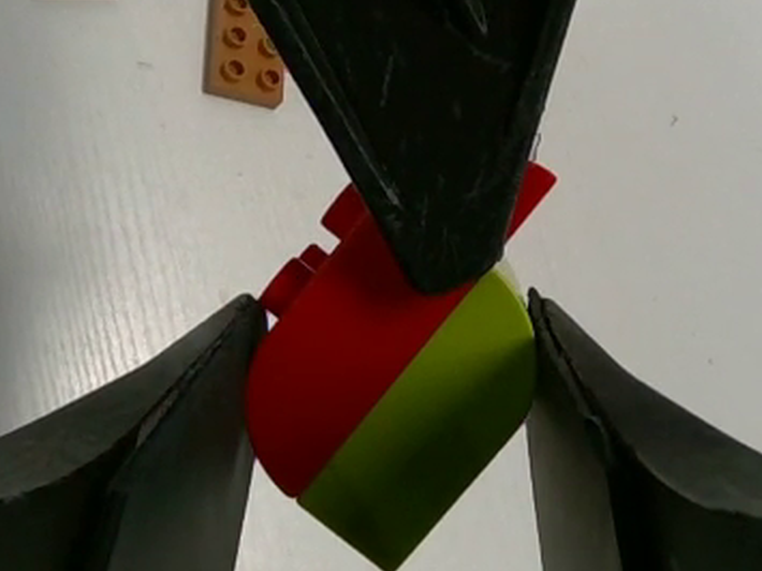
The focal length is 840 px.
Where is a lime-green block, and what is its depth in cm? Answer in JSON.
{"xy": [460, 398], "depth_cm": 12.7}
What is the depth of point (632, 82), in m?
0.518
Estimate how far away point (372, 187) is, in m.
0.113
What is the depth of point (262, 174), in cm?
35.9
